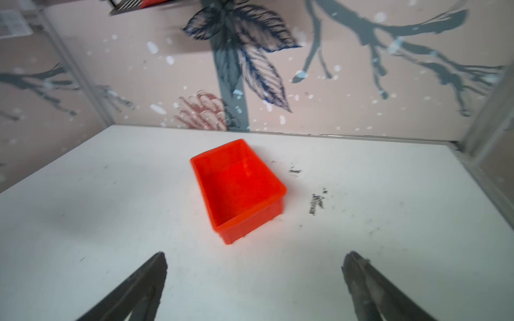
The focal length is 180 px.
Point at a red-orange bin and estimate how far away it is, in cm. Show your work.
Pixel: (243, 192)
Opposite edges: (215, 148), (259, 226)
Size in the image = √((259 - 215)² + (226 - 148)²) = 90 px
Real size ≈ 19.2 cm
Distance = focal length · real size / size in the image = 180 · 19.2 / 90 = 38.4 cm
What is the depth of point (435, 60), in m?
0.378
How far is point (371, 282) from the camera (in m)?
0.072
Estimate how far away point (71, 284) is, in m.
0.290
